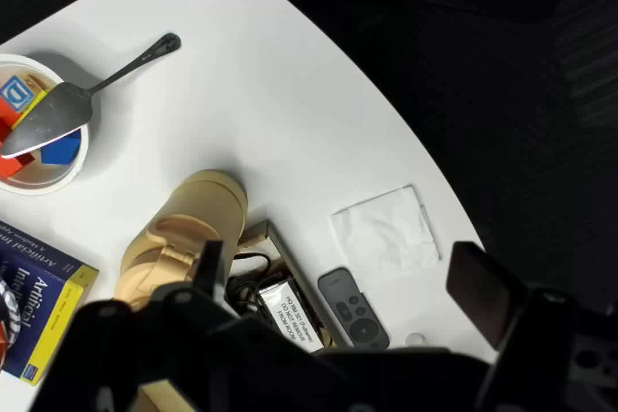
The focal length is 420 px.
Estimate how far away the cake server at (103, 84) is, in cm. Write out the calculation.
Physical size ≈ 22.4 cm
Edge pixels: (0, 147), (180, 39)
Size in pixels = √((180 − 0)² + (147 − 39)²) = 210 px
Depth = focal length × physical size / size in pixels = 420 × 22.4 / 210 = 44.8 cm
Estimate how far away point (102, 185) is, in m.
0.537
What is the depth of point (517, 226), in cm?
129.8
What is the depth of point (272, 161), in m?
0.509
